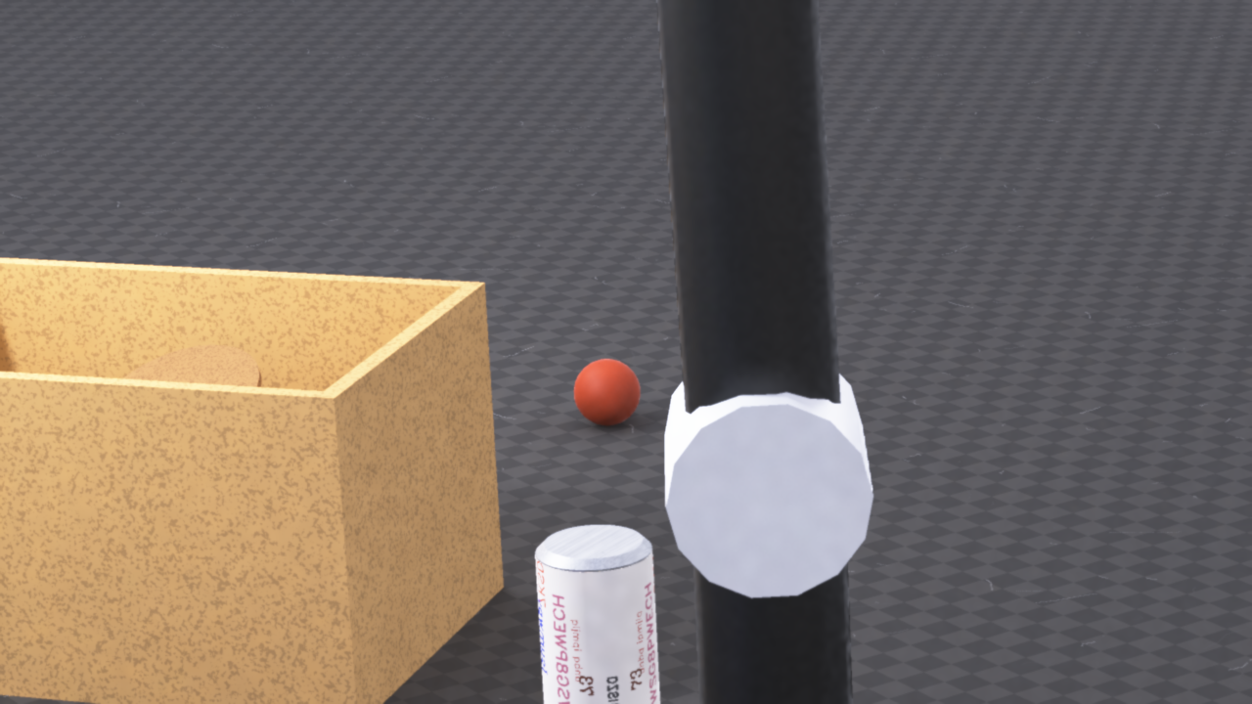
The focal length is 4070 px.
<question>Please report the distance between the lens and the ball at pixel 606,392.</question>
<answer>roughly 2.42 m</answer>
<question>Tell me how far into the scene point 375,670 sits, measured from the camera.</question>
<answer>roughly 2.02 m</answer>
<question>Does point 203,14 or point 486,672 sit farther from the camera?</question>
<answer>point 203,14</answer>
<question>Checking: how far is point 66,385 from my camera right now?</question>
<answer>roughly 2.00 m</answer>
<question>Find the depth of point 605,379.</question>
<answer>roughly 2.42 m</answer>
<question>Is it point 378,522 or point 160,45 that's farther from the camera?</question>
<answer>point 160,45</answer>
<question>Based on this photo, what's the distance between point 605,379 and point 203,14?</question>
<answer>roughly 1.30 m</answer>
